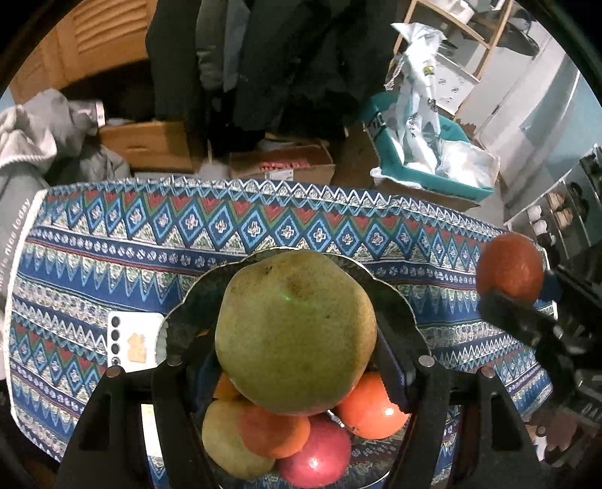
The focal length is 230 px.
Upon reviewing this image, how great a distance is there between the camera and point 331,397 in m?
0.075

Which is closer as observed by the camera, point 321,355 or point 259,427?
point 321,355

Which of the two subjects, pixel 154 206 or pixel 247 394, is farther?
pixel 154 206

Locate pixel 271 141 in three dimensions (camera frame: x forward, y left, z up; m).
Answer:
(0.655, 0.087, 0.349)

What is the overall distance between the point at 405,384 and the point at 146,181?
306mm

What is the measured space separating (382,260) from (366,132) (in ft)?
1.095

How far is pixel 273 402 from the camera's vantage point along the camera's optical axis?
73 mm

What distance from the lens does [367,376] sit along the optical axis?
165mm

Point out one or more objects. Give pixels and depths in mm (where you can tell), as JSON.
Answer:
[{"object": "dark scalloped fruit bowl", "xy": [391, 293], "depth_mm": 191}, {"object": "blue patterned cloth", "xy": [226, 230], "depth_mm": 239}, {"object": "white phone", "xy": [132, 342], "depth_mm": 178}, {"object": "yellow fruit", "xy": [230, 440], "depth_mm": 125}, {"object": "shoe rack", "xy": [564, 203]}, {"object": "large green-yellow pear", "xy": [295, 331], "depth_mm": 70}]

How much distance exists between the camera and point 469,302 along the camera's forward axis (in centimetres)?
27.4

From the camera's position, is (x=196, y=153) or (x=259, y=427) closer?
(x=259, y=427)

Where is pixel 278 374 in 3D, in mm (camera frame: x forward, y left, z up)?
(69, 7, -40)

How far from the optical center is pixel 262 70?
27.4 centimetres

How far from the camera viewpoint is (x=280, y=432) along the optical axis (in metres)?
0.109

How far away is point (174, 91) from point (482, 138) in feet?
6.751

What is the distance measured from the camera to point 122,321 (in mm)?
184

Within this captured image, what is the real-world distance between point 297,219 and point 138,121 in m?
0.634

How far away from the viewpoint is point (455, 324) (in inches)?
9.73
